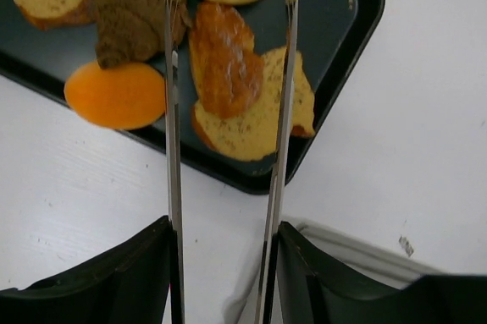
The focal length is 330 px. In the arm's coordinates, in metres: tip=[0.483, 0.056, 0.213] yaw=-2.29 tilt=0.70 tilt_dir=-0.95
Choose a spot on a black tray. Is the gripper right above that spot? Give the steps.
Black tray: pixel (340, 11)
Spot straight below the gripper: (198, 168)
Gap right in the image ~ 0.140 m
Gap up in the image ~ 0.149 m
Image right, in the arm's axes = (cos(yaw), sin(yaw)) = (cos(-2.29), sin(-2.29)) = (-0.659, -0.752)
Image up, in the arm's axes = (-sin(yaw), cos(yaw)) = (0.752, -0.659)
Move = gap right * image right + gap up * image up = 0.140 * (-0.659, -0.752) + 0.149 * (0.752, -0.659) = (0.020, -0.203) m
New position = tip + move = (0.483, 0.056) + (0.020, -0.203) = (0.503, -0.147) m
Distance to move = sqrt(0.020**2 + (-0.203)**2) = 0.204 m
Lined up (within 0.02 m)? 0.204 >= 0.02, so no
